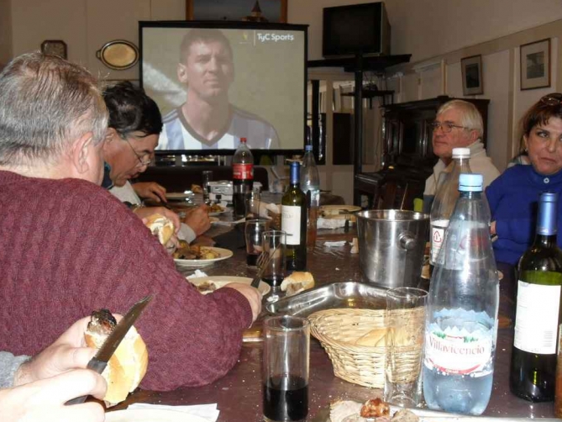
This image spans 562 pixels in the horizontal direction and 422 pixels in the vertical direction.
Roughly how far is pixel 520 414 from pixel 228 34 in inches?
272

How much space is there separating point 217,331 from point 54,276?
284 mm

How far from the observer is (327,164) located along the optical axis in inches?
318

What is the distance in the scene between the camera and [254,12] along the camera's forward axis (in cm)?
752

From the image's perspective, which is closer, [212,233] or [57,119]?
[57,119]

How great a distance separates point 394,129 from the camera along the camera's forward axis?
604 cm

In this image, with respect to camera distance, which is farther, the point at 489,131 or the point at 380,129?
the point at 380,129

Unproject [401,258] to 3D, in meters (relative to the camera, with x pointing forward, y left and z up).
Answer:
(1.29, -0.28, -0.11)

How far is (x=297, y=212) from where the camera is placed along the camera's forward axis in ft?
5.65

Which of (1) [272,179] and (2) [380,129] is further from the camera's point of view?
(2) [380,129]

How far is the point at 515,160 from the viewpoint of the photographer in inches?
108

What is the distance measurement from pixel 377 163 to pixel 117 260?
7143 millimetres

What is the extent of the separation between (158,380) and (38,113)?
1.72 ft

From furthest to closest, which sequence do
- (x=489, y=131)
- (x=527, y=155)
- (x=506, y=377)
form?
1. (x=489, y=131)
2. (x=527, y=155)
3. (x=506, y=377)

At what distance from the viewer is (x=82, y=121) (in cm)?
107

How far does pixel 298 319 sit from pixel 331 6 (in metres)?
7.59

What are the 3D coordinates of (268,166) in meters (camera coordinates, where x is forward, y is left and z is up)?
(7.24, 0.16, 0.57)

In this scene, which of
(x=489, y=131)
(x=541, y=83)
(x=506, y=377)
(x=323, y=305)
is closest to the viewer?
(x=506, y=377)

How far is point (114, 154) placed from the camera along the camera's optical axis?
93.3 inches

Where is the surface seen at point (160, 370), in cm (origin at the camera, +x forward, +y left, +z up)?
(93, 20, -26)

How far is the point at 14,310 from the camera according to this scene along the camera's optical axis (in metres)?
0.95

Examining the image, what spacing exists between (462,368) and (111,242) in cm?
57

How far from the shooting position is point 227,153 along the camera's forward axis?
7412 millimetres
